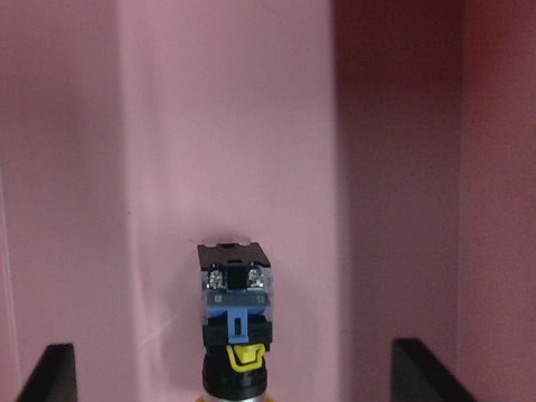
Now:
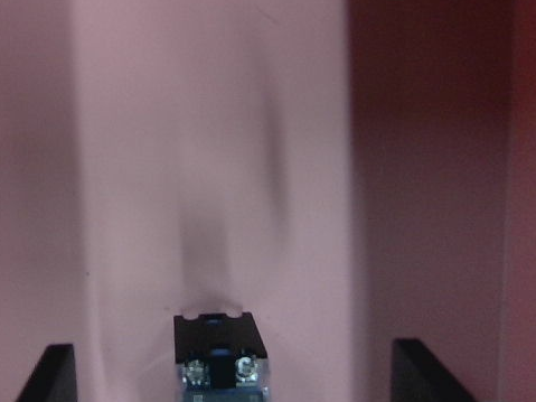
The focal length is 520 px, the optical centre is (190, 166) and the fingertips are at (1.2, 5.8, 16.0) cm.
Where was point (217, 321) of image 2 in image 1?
[231, 247]
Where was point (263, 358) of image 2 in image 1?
[267, 268]
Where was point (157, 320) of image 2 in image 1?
[184, 250]
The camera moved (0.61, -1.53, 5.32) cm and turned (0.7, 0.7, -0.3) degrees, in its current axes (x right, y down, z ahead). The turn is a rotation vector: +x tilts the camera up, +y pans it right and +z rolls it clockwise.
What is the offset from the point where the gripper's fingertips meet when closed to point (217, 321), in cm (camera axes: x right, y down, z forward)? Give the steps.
In image 1: (231, 247)
Lens distortion: small
Corrected for the turn = (231, 247) rotated by (-0.7, -0.7, 0.3) degrees = (224, 254)
Disparity in y = 254 − 321 = -67 px
Pixels from centre = 254 − 166 = 88 px
Depth = (focal length × move down − pixels from centre × move ahead) ÷ disparity = (520 × (-1.53) − 88 × 5.32) ÷ (-67) = (-795.6 − 468.16) ÷ (-67) = -1263.76 ÷ (-67) = 18.9 cm
Right of the camera = (x − centre x) × depth ÷ focal length = (217 − 190) × 18.9 ÷ 520 = 1.0 cm
Down from the camera = (y − centre y) × depth ÷ focal length = (321 − 166) × 18.9 ÷ 520 = 5.6 cm
Offset = (right, down, depth) − fingertips = (1.0, 5.6, 18.9) − (1.2, 5.8, 16.0) = (-0.2, -0.2, 2.9) cm
Between the fingers? no
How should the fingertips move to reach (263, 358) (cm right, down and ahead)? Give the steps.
In image 1: (267, 268)
Lens distortion: small
Corrected for the turn = (267, 268) rotated by (-0.7, -0.7, 0.3) degrees = (260, 275)
Disparity in y = 275 − 358 = -83 px
Pixels from centre = 275 − 166 = 109 px
Depth = (focal length × move down − pixels from centre × move ahead) ÷ disparity = (520 × (-1.53) − 109 × 5.32) ÷ (-83) = (-795.6 − 579.88) ÷ (-83) = -1375.48 ÷ (-83) = 16.6 cm
Right of the camera = (x − centre x) × depth ÷ focal length = (263 − 190) × 16.6 ÷ 520 = 2.3 cm
Down from the camera = (y − centre y) × depth ÷ focal length = (358 − 166) × 16.6 ÷ 520 = 6.1 cm
Offset = (right, down, depth) − fingertips = (2.3, 6.1, 16.6) − (1.2, 5.8, 16.0) = (1.1, 0.3, 0.6) cm
Between the fingers? maybe
